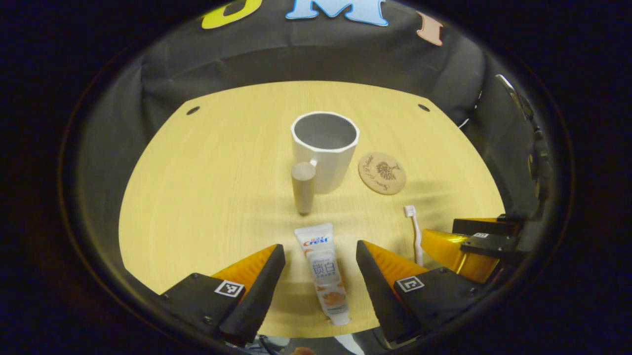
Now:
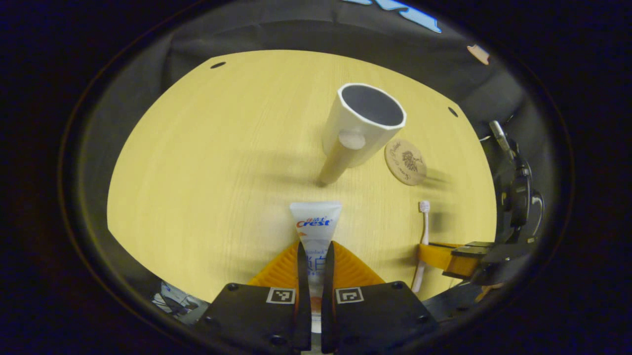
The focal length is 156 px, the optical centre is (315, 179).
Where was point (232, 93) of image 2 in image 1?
[210, 141]
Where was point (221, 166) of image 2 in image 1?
[213, 210]
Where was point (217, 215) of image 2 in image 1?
[218, 254]
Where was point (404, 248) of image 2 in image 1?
hidden
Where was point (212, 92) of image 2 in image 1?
[192, 141]
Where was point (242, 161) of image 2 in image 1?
[229, 204]
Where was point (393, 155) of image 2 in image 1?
[366, 170]
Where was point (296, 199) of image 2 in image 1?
[282, 231]
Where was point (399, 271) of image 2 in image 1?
hidden
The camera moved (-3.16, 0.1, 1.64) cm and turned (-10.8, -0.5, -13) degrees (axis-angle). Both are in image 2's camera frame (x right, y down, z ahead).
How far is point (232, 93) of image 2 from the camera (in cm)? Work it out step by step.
Same point in image 1: (210, 141)
Lens distortion: too large to triangulate
Depth by eye ≈ 26.8 cm
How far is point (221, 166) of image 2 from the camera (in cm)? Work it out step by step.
Same point in image 1: (213, 210)
Lens distortion: too large to triangulate
Depth by eye ≈ 20.1 cm
